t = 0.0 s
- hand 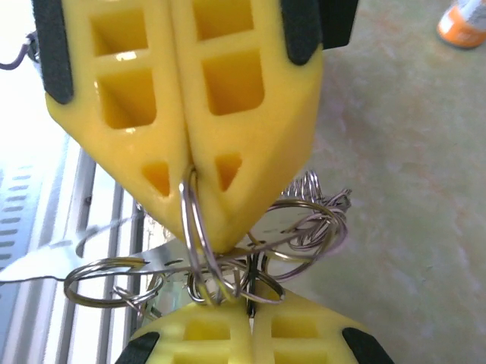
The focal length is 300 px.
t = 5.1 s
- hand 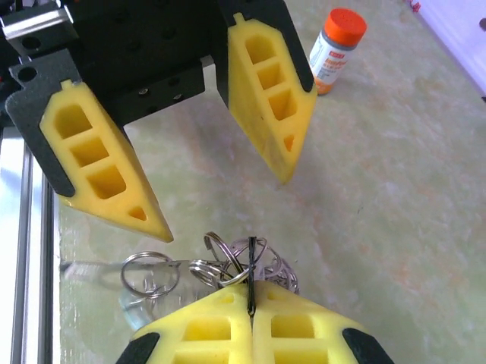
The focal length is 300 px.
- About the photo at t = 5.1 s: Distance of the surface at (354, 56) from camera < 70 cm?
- Yes.
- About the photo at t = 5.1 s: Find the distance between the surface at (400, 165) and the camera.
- 42.1 cm.
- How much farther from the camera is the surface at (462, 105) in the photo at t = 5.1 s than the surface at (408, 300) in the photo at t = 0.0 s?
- 30.3 cm.
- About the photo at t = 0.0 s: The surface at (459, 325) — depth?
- 21.5 cm.
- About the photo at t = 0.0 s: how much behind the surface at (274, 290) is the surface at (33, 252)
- 16.5 cm.
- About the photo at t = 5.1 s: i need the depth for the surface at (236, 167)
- 36.0 cm.
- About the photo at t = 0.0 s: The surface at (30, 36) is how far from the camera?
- 35.9 cm.
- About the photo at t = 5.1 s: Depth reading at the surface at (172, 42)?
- 13.2 cm.
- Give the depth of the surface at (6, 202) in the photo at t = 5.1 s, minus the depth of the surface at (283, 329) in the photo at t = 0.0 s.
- 21.3 cm.
